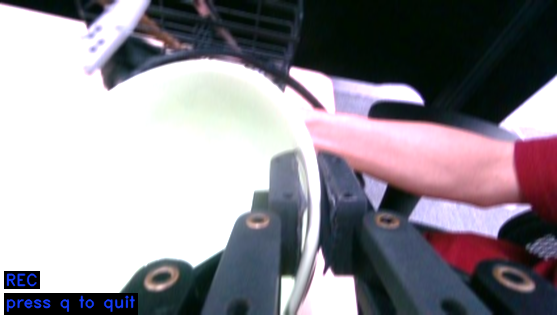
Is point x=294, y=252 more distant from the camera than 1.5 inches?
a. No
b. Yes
b
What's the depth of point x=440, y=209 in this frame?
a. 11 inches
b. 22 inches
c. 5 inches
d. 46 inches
d
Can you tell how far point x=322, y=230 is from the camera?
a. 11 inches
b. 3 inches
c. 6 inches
b
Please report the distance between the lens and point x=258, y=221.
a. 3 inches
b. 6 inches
a
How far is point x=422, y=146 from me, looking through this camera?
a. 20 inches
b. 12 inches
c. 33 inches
b
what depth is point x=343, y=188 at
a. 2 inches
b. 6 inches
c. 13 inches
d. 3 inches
d
